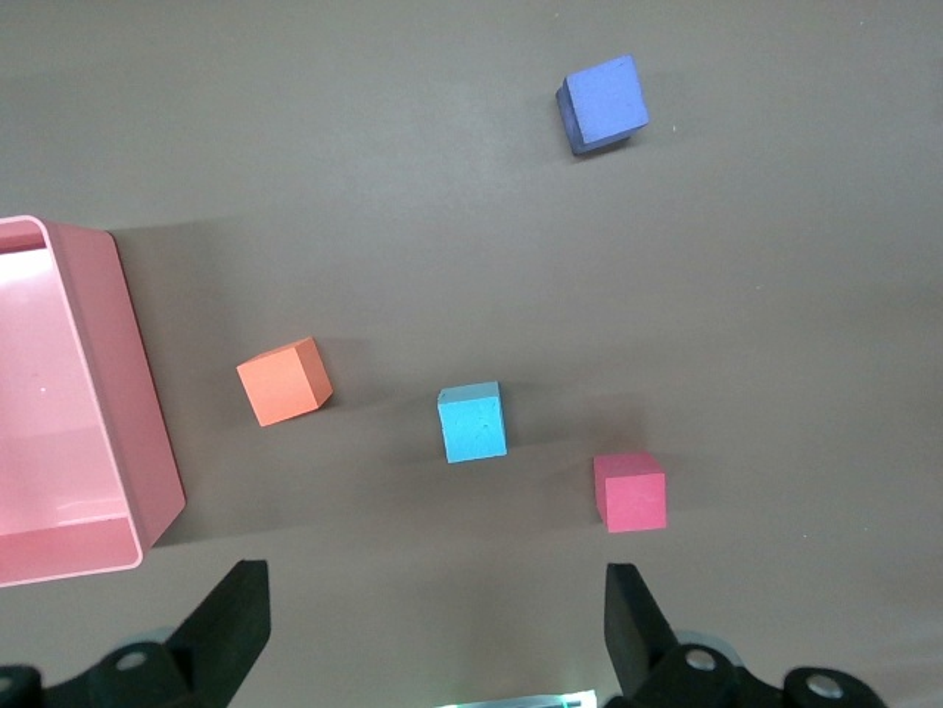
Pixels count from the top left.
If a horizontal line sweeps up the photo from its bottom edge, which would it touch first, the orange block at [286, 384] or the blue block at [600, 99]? the orange block
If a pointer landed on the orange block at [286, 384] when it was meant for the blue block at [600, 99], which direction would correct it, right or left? right
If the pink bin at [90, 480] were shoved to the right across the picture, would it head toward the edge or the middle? the middle
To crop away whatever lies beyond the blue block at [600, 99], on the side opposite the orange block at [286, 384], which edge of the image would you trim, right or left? right
